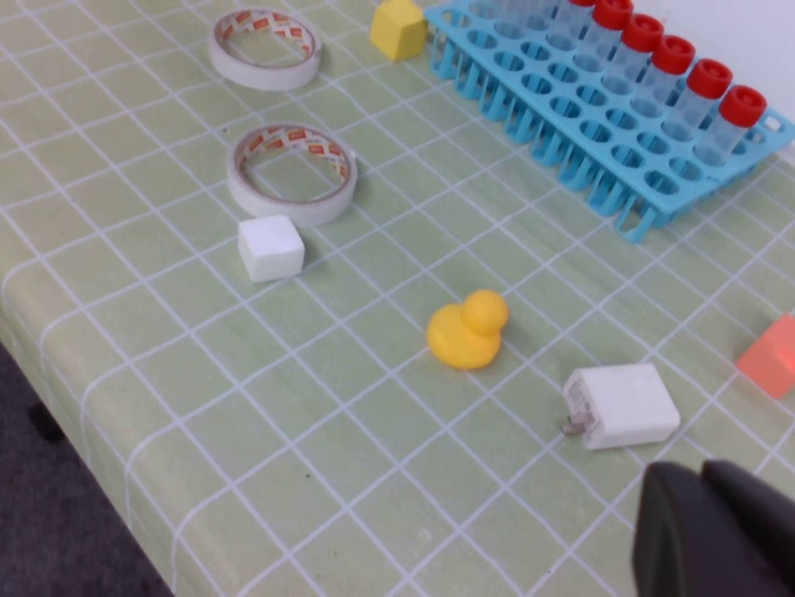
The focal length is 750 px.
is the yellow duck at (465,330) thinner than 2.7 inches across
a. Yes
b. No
a.
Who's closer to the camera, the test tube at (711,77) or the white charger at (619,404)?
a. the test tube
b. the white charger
b.
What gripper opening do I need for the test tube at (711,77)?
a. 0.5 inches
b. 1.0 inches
b.
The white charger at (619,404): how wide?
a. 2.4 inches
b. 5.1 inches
a.
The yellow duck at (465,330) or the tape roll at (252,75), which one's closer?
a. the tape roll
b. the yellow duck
b.
